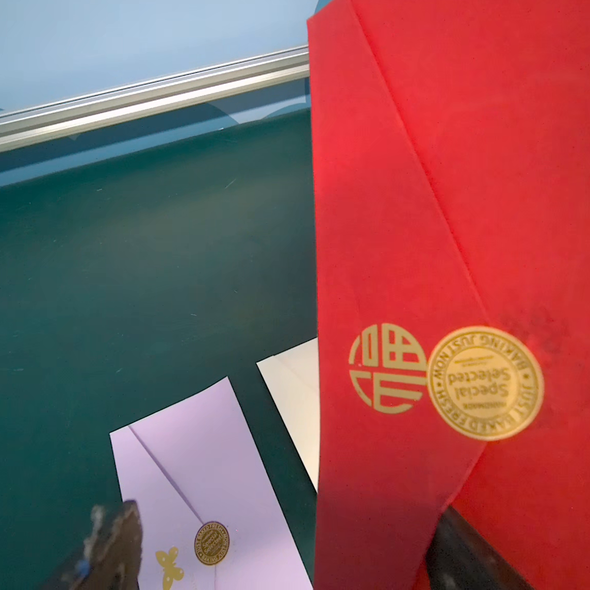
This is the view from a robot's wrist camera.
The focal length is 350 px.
Operator: Work out the camera-relative left/right, up/down and forward/back move that takes the paper at (289, 372) to the spot where the lilac envelope at (190, 468) is. In cm, please. No need to be exact. Count right and down and forward as positive.
Robot: -8, 6, -4
Operator: The gold printed sign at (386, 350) is the target. Does the paper at (289, 372) need to go farther from the camera or closer to it to reach it? Answer with one word.
Robot: closer
Operator: The round gold seal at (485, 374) is staying where it is; to get the paper at (289, 372) there, must it go farther from the camera or closer to it?
Robot: closer
